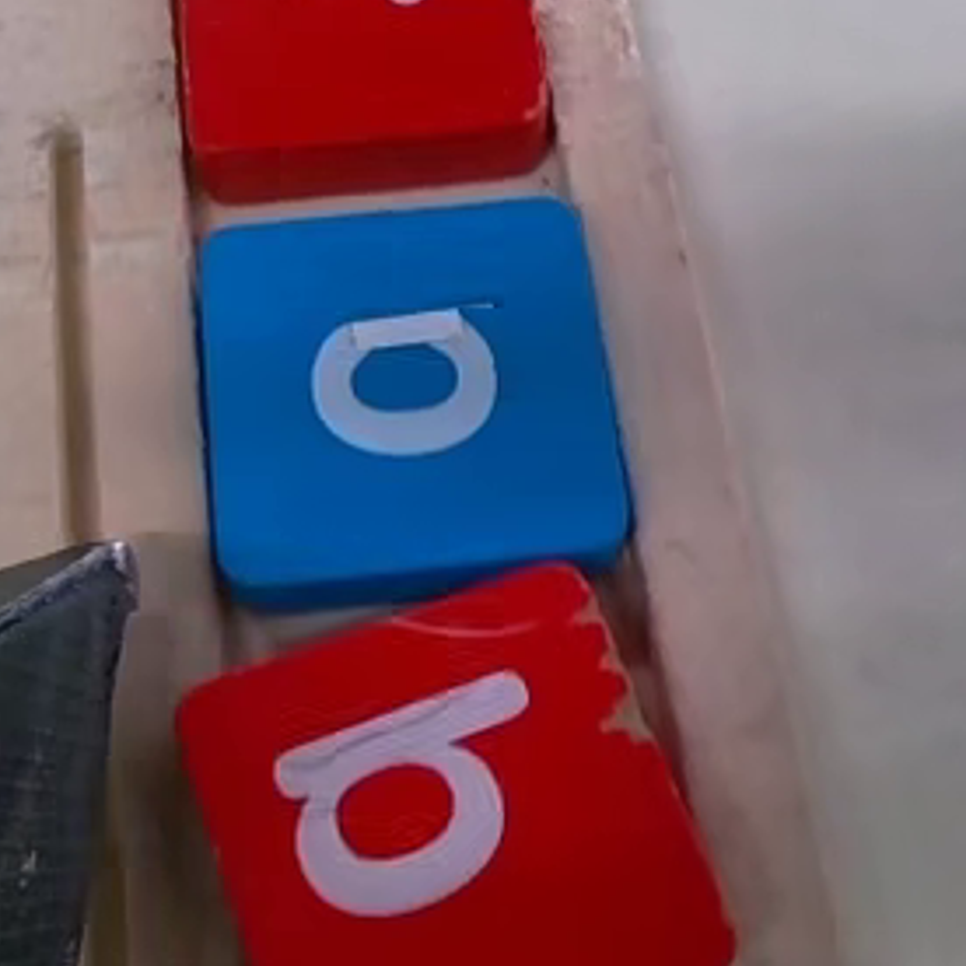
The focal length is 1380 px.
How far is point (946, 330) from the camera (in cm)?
11.4
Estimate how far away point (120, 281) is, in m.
0.11
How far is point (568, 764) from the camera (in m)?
0.09
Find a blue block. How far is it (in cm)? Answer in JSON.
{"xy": [407, 390], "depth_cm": 10.5}
